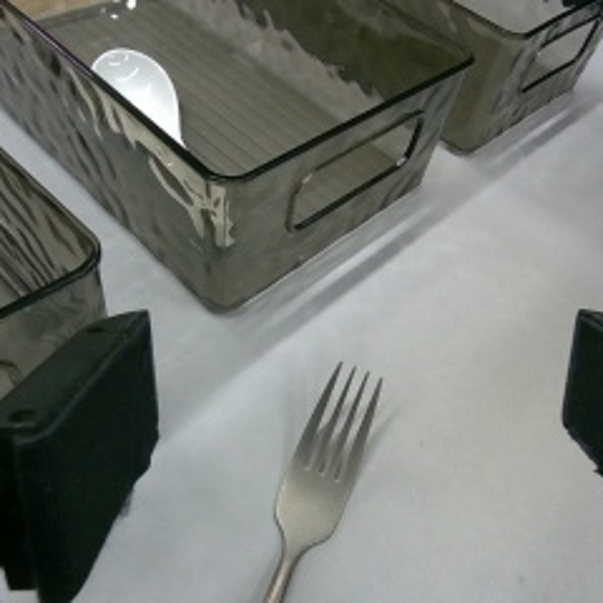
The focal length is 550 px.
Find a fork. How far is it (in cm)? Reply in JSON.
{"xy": [327, 456], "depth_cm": 20.3}
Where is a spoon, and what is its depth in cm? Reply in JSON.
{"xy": [124, 66], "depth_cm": 29.1}
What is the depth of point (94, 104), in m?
0.207
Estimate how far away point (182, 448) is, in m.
0.196
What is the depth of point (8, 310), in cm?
13.5
